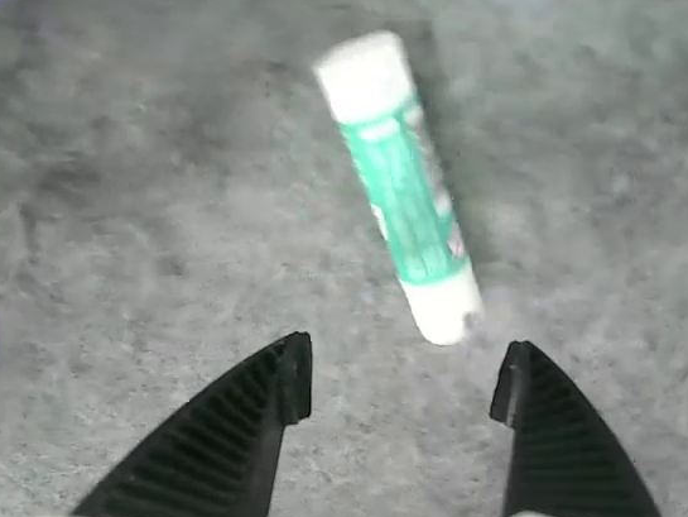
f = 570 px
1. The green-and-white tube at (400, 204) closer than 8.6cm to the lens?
no
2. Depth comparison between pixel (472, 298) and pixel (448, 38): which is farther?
pixel (472, 298)
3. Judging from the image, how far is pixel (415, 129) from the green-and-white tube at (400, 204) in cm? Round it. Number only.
2
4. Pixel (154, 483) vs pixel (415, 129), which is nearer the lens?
pixel (154, 483)
